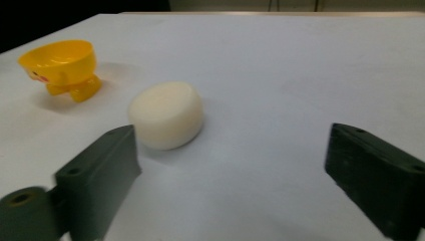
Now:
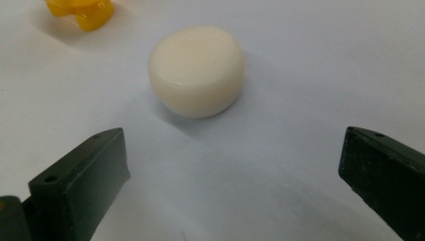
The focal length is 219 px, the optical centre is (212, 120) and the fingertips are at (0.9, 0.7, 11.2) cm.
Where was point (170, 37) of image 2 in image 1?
[144, 92]
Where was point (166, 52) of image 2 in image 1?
[141, 102]
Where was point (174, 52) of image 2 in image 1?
[147, 101]
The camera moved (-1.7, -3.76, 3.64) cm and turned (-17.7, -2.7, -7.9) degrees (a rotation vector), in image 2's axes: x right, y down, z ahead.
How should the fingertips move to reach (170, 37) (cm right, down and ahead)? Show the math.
Match in image 1: (144, 92)
Lens distortion: small
Without the rotation = (144, 92) rotated by (17.7, 2.7, 7.9) degrees = (159, 9)
Parallax in y = 9 - 37 = -28 px
Pixels from centre = 9 - 120 = -111 px
Depth = (focal length · move down - pixels from centre · move ahead) / parallax = (219 · (-3.76) - (-111) · 3.64) / (-28) = (-823.44 - (-404.04)) / (-28) = -419.4 / (-28) = 15.0 cm
Right of the camera = (x - centre x) · depth / focal length = (170 - 212) · 15.0 / 219 = -2.9 cm
Down from the camera = (y - centre y) · depth / focal length = (37 - 120) · 15.0 / 219 = -5.7 cm
From the fingertips = (right, down, depth) - fingertips = (-2.9, -5.7, 15.0) - (0.9, 0.7, 11.2) = (-3.8, -6.4, 3.8) cm
Between the fingers? no
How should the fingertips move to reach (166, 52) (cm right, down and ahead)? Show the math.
Match in image 1: (141, 102)
Lens distortion: small
Without the rotation = (141, 102) rotated by (17.7, 2.7, 7.9) degrees = (155, 21)
Parallax in y = 21 - 52 = -31 px
Pixels from centre = 21 - 120 = -99 px
Depth = (focal length · move down - pixels from centre · move ahead) / parallax = (219 · (-3.76) - (-99) · 3.64) / (-31) = (-823.44 - (-360.36)) / (-31) = -463.08 / (-31) = 14.9 cm
Right of the camera = (x - centre x) · depth / focal length = (166 - 212) · 14.9 / 219 = -3.1 cm
Down from the camera = (y - centre y) · depth / focal length = (52 - 120) · 14.9 / 219 = -4.6 cm
From the fingertips = (right, down, depth) - fingertips = (-3.1, -4.6, 14.9) - (0.9, 0.7, 11.2) = (-4.0, -5.3, 3.7) cm
Between the fingers? no
